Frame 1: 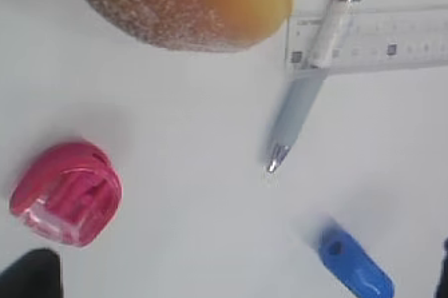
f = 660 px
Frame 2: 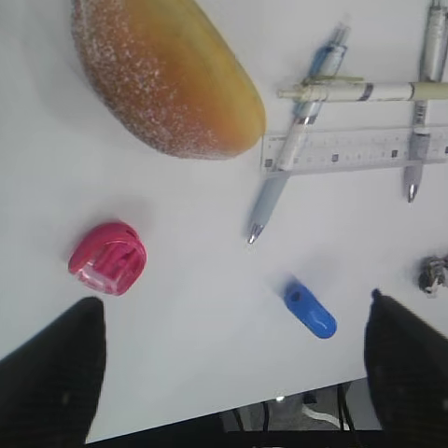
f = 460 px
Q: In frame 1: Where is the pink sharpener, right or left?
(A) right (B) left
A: B
